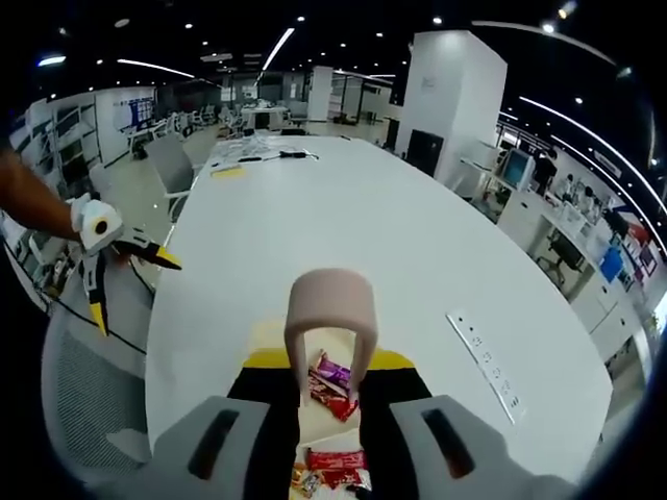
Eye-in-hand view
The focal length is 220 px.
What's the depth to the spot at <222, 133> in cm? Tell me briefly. I'd estimate 494 cm.
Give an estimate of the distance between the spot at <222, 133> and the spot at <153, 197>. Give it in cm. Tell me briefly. About 338 cm apart.
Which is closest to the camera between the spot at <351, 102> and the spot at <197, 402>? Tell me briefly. The spot at <197, 402> is in front.
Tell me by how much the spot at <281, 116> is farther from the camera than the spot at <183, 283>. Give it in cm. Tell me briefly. Looks like 442 cm.
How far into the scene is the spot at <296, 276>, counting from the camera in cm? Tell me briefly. Estimated at 45 cm.
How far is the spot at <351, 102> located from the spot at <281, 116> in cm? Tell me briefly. Looks like 269 cm.
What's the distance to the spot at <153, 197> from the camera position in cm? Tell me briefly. About 259 cm.
